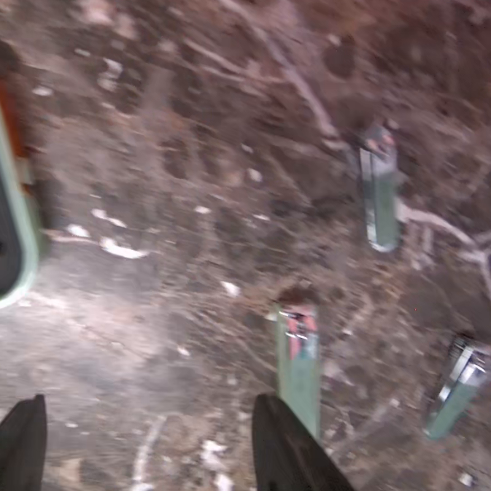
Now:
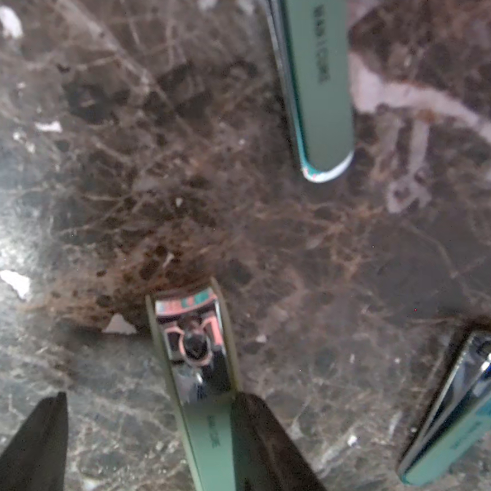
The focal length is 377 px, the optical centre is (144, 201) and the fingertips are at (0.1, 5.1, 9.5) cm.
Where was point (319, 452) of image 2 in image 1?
[375, 408]
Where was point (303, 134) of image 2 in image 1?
[375, 229]
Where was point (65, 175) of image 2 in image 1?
[264, 238]
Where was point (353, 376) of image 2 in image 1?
[395, 359]
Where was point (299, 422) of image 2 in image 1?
[364, 387]
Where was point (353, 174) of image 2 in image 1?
[396, 249]
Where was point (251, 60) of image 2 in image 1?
[353, 197]
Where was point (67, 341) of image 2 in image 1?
[248, 323]
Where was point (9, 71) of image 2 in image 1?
[250, 193]
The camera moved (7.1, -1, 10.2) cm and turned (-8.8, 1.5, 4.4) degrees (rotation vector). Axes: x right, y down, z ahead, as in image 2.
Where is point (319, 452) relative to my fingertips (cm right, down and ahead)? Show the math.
Match in image 1: (375, 408)
Lens distortion: small
Without the rotation = (375, 408) rotated by (8.8, -1.5, -4.4) degrees = (359, 320)
Parallax in y = 320 - 452 = -132 px
Pixels from centre = 320 - 201 = 119 px
Depth = (focal length · move down - pixels from centre · move ahead) / parallax = (377 · (-1) - 119 · 10.2) / (-132) = (-377 - 1213.8) / (-132) = -1590.8 / (-132) = 12.1 cm
Right of the camera ≈ 5.6 cm
Down from the camera ≈ 7.6 cm
From the fingertips = (right, down, depth) - fingertips = (5.6, 7.6, 12.1) - (0.1, 5.1, 9.5) = (5.5, 2.5, 2.6) cm
Is that point where the fingertips would close? no
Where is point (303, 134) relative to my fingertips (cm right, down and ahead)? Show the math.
Match in image 1: (375, 229)
Lens distortion: small
Without the rotation = (375, 229) rotated by (8.8, -1.5, -4.4) degrees = (362, 154)
Parallax in x = 362 - 303 = 59 px
Pixels from centre = 362 - 144 = 218 px
Depth = (focal length · move right - pixels from centre · move ahead) / parallax = (377 · 7.1 - 218 · 10.2) / 59 = (2676.7 - 2223.6) / 59 = 453.1 / 59 = 7.7 cm
Right of the camera = (x - centre x) · depth / focal length = (303 - 144) · 7.7 / 377 = 3.2 cm
Down from the camera = (y - centre y) · depth / focal length = (134 - 201) · 7.7 / 377 = -1.4 cm
From the fingertips = (right, down, depth) - fingertips = (3.2, -1.4, 7.7) - (0.1, 5.1, 9.5) = (3.1, -6.5, -1.8) cm
Is that point where the fingertips would close? no
